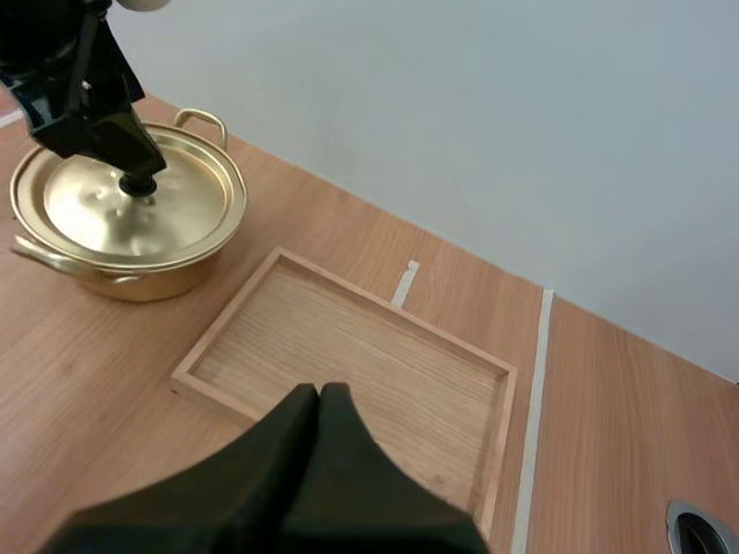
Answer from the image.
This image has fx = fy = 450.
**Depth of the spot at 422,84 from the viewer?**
approx. 0.426 meters

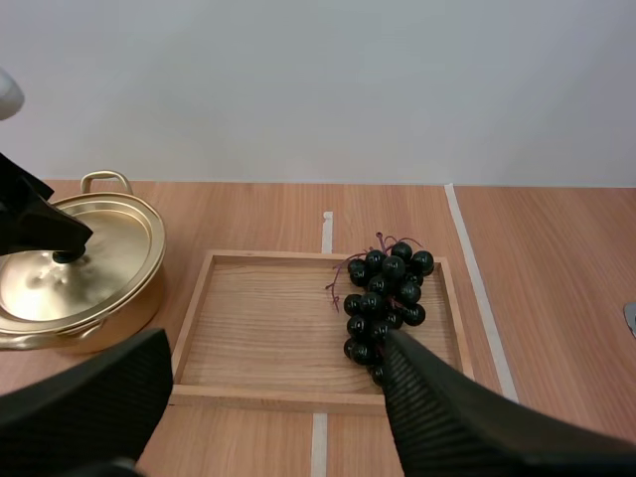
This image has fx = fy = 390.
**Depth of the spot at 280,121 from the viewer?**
approx. 0.467 meters

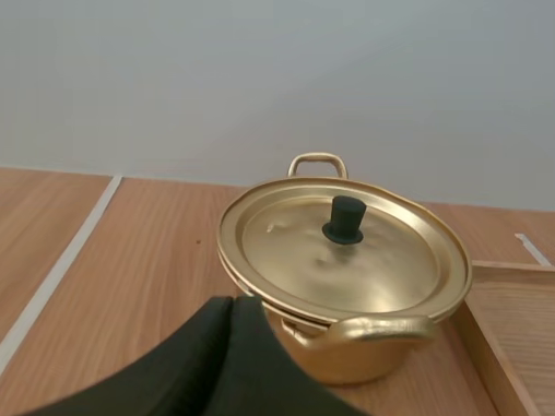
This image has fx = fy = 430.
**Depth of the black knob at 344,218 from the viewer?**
approx. 0.273 meters

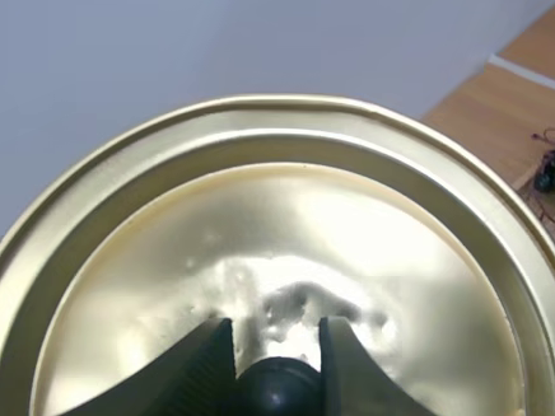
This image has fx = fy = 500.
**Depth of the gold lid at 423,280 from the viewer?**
approx. 0.146 meters

